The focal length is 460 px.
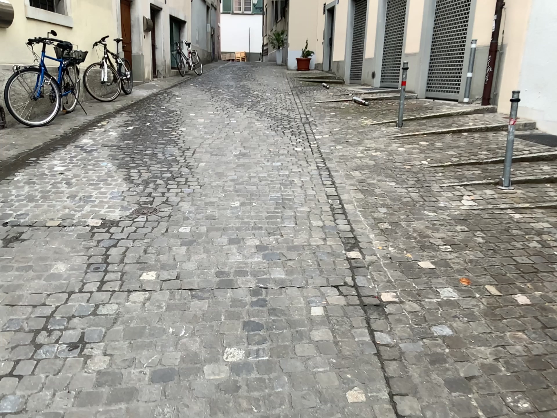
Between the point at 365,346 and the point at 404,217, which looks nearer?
the point at 365,346

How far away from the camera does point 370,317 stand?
7.48 feet

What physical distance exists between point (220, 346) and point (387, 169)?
123 inches

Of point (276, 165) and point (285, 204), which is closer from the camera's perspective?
point (285, 204)

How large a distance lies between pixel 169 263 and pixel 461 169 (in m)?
3.32

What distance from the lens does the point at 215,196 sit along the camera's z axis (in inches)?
150

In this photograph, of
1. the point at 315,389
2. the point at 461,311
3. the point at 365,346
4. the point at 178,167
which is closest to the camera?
the point at 315,389

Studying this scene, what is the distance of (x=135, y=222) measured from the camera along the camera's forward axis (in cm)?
327

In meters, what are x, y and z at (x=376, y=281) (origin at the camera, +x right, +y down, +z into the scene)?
(0.58, 0.40, 2.61)

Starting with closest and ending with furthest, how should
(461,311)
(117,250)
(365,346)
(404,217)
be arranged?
1. (365,346)
2. (461,311)
3. (117,250)
4. (404,217)

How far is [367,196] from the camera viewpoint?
393 centimetres

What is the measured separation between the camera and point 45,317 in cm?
222

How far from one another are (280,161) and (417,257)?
2245mm

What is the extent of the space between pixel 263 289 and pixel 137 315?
0.66 m

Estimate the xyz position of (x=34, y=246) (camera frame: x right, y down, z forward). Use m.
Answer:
(-1.50, 0.23, 2.90)

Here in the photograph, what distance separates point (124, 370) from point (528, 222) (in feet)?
9.97

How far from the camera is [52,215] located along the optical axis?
3334 millimetres

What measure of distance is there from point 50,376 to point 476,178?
13.1ft

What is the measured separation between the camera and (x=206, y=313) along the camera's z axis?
7.49 feet

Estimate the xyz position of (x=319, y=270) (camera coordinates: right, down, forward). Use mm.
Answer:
(269, 356, 2711)

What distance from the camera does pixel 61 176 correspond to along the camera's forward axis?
412 cm

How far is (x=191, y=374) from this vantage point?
1.88 metres
